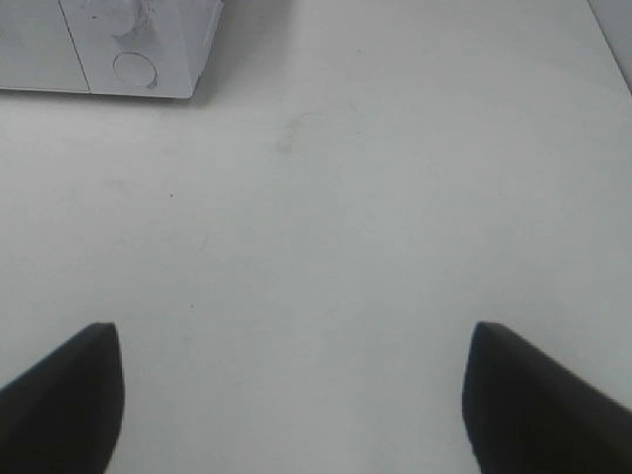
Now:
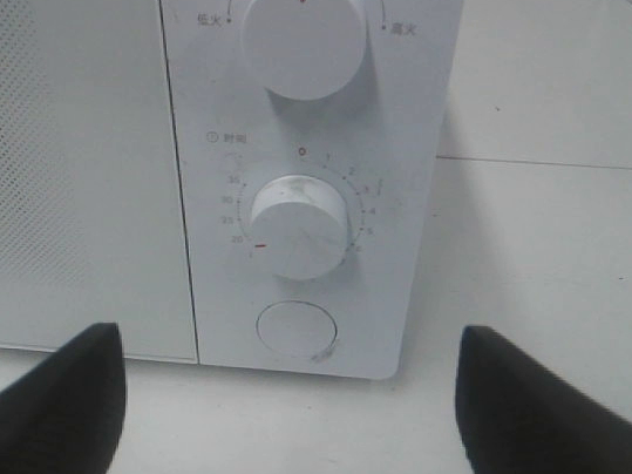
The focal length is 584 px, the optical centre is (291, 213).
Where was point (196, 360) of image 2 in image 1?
[89, 91]
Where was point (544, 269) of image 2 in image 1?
[318, 46]
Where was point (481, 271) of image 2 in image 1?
[277, 48]
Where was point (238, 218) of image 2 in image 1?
[87, 5]
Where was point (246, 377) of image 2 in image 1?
[121, 103]
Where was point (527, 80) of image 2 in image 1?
out of view
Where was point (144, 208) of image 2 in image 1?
[39, 0]
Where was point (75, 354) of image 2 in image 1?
on the gripper
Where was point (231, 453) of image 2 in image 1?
[108, 134]
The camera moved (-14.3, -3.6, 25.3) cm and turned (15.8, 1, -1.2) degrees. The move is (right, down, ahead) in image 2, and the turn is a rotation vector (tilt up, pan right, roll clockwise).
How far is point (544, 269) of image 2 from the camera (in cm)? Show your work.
Same point in image 1: (318, 46)
Lens distortion: small
Without the rotation = (318, 46) rotated by (-15.8, -1, 1.2) degrees = (309, 212)
Disparity in x = 309 - 544 = -235 px
Pixels from centre = 309 - 291 = 18 px
Depth = (focal length * move right - pixels from centre * move ahead) / disparity = (584 * (-14.3) - 18 * 25.3) / (-235) = (-8351.2 - 455.4) / (-235) = -8806.6 / (-235) = 37.5 cm
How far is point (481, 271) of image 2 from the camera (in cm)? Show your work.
Same point in image 1: (277, 48)
Lens distortion: small
Without the rotation = (277, 48) rotated by (-15.8, -1, 1.2) degrees = (269, 213)
Disparity in x = 269 - 481 = -212 px
Pixels from centre = 269 - 291 = -22 px
Depth = (focal length * move right - pixels from centre * move ahead) / disparity = (584 * (-14.3) - (-22) * 25.3) / (-212) = (-8351.2 - (-556.6)) / (-212) = -7794.6 / (-212) = 36.8 cm
